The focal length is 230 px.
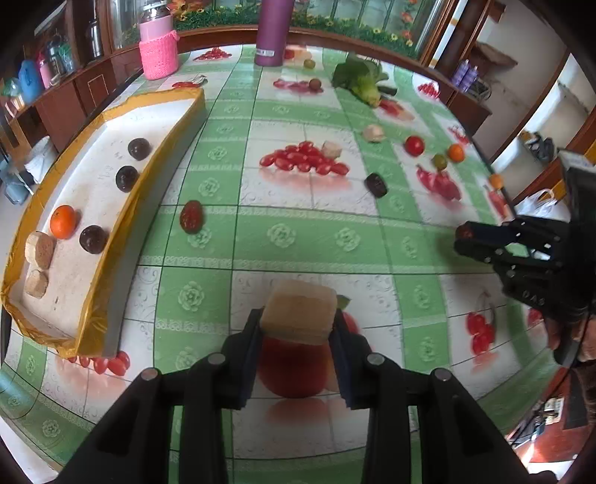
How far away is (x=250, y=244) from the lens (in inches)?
7.09

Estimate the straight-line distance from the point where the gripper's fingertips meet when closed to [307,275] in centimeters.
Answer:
5.1

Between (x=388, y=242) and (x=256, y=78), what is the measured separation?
1.173 feet

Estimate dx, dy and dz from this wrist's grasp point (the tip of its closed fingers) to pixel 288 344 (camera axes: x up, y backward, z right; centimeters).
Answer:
(-2.6, -2.1, -0.4)

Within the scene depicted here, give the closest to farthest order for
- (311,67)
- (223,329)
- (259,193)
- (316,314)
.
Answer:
(316,314), (223,329), (259,193), (311,67)

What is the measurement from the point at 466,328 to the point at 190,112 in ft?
1.178

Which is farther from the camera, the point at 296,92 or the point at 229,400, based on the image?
the point at 296,92

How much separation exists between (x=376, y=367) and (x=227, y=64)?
0.547 meters

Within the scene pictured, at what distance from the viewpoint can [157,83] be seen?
0.288m

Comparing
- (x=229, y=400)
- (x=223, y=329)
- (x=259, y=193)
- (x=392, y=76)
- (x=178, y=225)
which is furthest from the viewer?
(x=392, y=76)

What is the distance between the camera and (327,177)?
0.224 m

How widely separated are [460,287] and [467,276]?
0.073ft

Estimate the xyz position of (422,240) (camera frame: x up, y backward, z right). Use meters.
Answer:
(0.016, -0.213, 0.134)

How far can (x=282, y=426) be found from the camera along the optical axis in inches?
4.96

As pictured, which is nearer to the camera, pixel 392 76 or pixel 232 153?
pixel 232 153

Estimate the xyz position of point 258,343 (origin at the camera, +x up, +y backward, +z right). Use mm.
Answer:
(-38, -93, -16)

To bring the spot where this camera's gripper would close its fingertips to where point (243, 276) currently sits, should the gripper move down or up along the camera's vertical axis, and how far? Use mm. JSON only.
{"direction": "up", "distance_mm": 20}

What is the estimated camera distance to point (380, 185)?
21.4 centimetres

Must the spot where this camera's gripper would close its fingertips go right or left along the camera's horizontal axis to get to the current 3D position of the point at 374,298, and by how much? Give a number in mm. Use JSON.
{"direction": "right", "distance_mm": 65}

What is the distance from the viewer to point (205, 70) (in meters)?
0.318

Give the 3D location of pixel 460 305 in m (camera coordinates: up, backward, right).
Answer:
(-0.051, -0.187, 0.172)

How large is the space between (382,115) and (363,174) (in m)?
0.186

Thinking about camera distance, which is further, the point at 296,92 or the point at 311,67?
the point at 311,67

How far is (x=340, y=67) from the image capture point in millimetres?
281

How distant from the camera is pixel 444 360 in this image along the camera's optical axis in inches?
6.36

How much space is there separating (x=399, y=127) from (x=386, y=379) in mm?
386

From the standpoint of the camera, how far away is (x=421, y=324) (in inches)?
6.81
